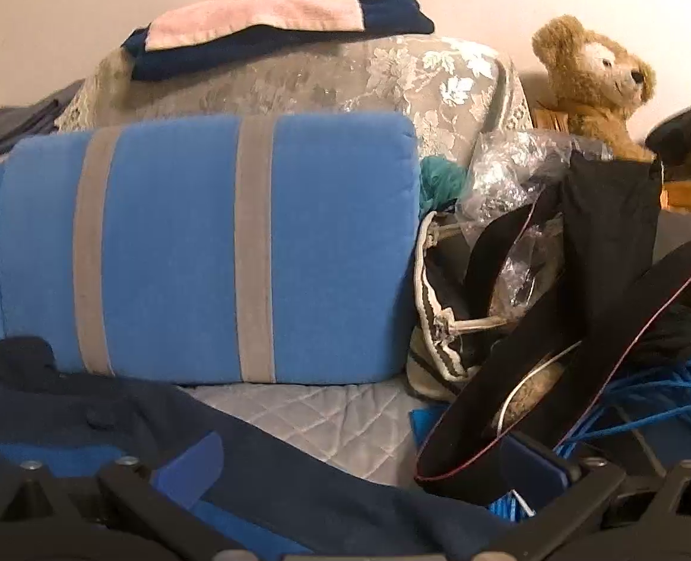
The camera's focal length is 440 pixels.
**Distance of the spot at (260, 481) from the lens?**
In camera coordinates, the spot at (260, 481) has a depth of 380 mm.

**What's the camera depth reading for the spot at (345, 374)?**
The z-distance from the camera to the spot at (345, 374) is 539 mm.

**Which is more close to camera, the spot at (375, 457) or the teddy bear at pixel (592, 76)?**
Between the spot at (375, 457) and the teddy bear at pixel (592, 76), the one closer to the camera is the spot at (375, 457).

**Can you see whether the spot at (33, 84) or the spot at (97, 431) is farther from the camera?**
Seen from the camera, of the spot at (33, 84) and the spot at (97, 431) the further one is the spot at (33, 84).

